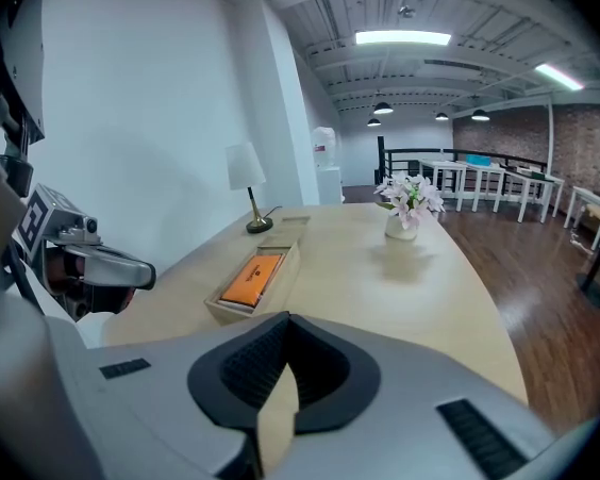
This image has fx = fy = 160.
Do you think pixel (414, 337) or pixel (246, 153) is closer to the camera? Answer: Pixel (414, 337) is nearer.
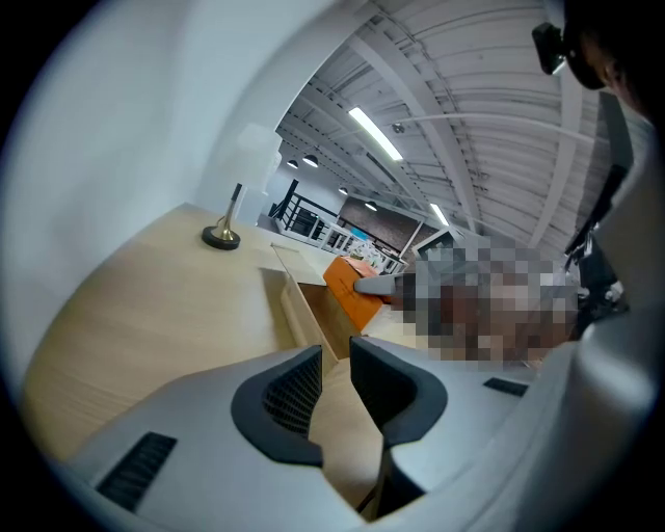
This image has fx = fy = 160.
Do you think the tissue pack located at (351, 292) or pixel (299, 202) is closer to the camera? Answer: The tissue pack located at (351, 292) is nearer.
